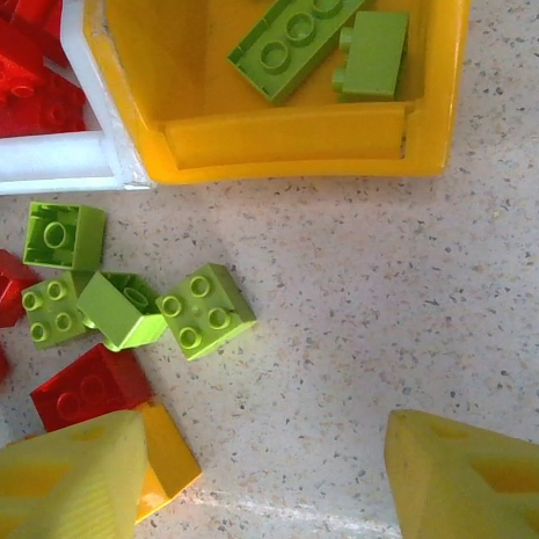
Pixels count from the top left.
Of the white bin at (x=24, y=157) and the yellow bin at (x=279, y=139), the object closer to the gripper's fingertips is the yellow bin.
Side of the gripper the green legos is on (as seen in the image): right
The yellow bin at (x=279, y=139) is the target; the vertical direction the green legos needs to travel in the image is down.
